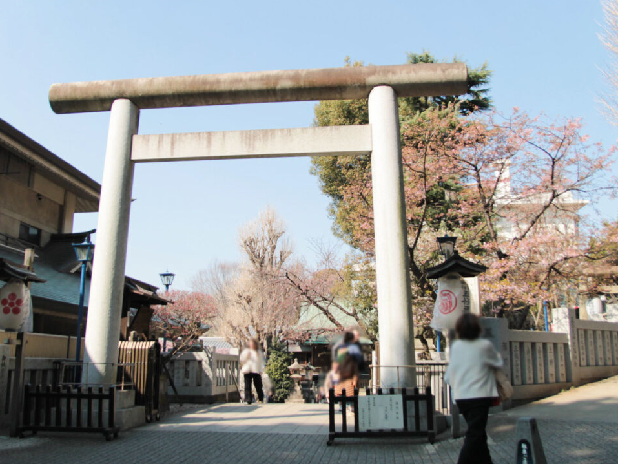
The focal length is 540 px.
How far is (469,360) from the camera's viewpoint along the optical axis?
5344mm

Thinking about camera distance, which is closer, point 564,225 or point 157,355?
point 157,355

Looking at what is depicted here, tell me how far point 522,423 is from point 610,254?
14354 millimetres

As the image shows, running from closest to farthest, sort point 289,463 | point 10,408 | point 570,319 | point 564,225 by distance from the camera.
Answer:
point 289,463 → point 10,408 → point 570,319 → point 564,225

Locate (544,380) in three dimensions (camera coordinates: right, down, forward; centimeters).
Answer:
(521, 329, 1192)

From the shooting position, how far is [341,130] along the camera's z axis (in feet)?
33.7

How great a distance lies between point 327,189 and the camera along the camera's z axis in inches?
1196

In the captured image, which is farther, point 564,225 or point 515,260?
point 564,225

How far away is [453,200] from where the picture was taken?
78.0 ft

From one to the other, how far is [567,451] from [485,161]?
468 inches

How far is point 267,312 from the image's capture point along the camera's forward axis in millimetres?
30905

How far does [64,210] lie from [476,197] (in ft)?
52.8

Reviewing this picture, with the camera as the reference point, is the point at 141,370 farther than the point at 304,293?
No

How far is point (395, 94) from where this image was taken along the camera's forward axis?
1035cm

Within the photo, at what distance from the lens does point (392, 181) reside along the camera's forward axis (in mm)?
9693

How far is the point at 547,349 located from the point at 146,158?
9681mm

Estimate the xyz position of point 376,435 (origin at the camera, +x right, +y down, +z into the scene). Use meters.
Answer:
(1.03, 3.10, 8.24)

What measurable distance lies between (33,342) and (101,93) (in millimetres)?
5652

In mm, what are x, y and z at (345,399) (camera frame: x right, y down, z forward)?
(566, 2618, 8415)

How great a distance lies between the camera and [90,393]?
9170mm

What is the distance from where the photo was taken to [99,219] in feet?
33.7

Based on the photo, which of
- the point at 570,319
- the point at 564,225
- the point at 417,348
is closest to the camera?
the point at 570,319

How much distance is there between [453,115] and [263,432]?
15980 mm
